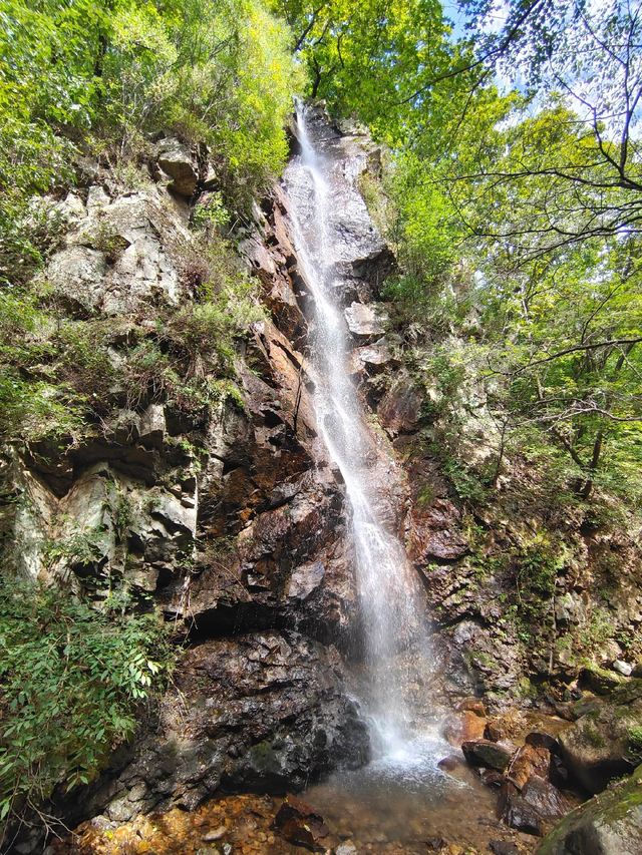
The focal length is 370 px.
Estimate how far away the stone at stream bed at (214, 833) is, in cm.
383.2
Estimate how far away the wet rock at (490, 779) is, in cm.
499.6
